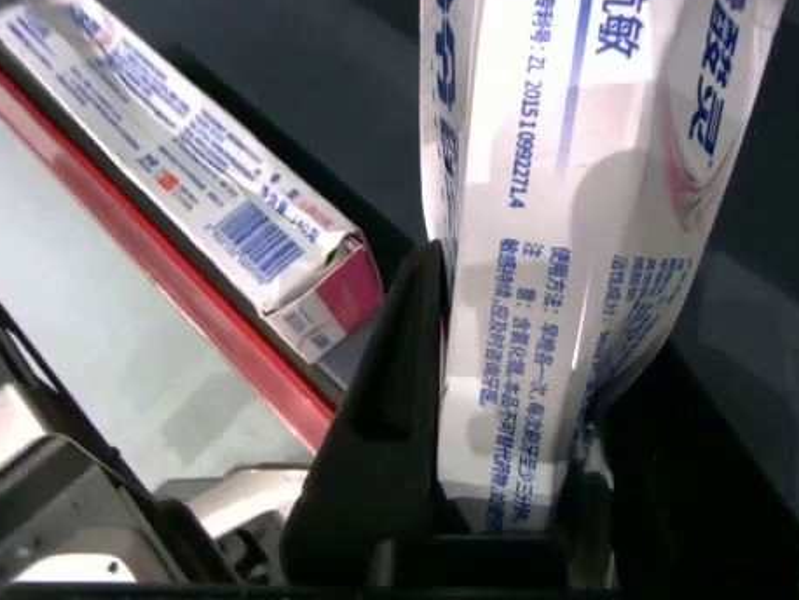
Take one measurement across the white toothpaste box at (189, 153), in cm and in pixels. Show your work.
Real span ≈ 4.2 cm
Opposite edges: (147, 195), (229, 116)
Apparent span = √((229 - 147)² + (195 - 116)²) = 114 px
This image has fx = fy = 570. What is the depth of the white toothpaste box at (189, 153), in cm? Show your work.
Depth = focal length · real span / apparent span = 570 · 4.2 / 114 = 21.0 cm
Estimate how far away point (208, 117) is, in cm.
21.9
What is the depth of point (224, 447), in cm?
108.6
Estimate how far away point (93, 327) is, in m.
1.19
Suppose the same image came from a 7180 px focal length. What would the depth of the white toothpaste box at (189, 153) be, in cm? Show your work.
Depth = focal length · real span / apparent span = 7180 · 4.2 / 114 = 264.5 cm
